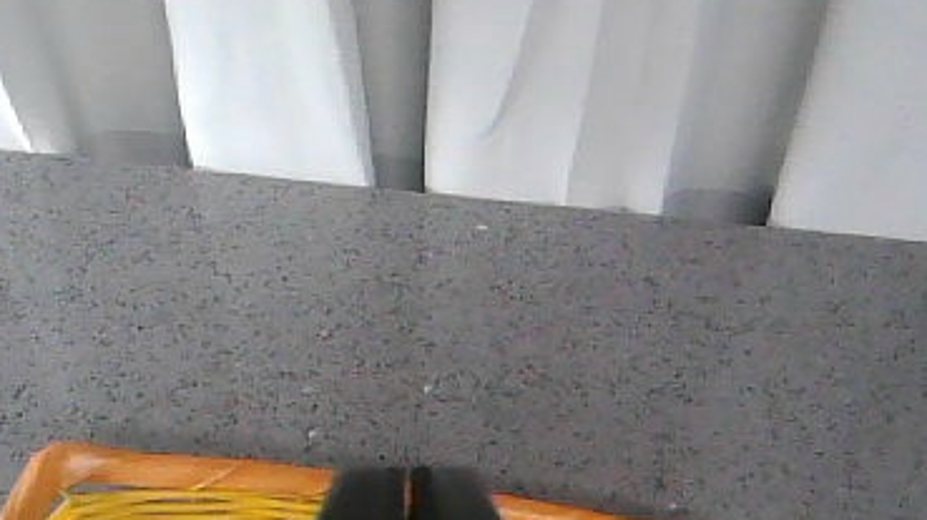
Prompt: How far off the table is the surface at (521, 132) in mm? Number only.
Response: 56

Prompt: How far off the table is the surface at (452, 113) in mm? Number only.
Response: 63

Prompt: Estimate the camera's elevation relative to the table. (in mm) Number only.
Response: 486

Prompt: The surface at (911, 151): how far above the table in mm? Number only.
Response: 66

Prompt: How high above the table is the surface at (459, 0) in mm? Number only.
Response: 135

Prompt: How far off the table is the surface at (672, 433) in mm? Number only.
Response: 0

